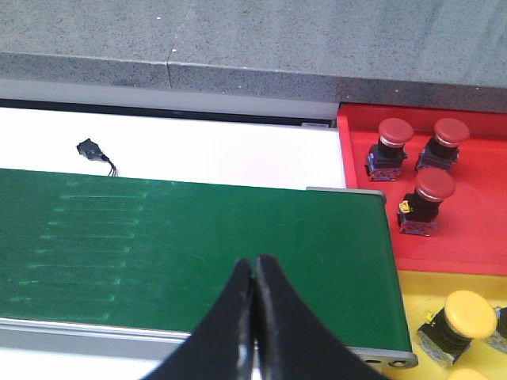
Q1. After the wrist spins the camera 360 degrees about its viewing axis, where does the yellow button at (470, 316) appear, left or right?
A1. right

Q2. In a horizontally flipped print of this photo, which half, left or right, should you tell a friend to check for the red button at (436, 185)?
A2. left

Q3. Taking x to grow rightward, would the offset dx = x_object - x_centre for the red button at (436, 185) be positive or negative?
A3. positive

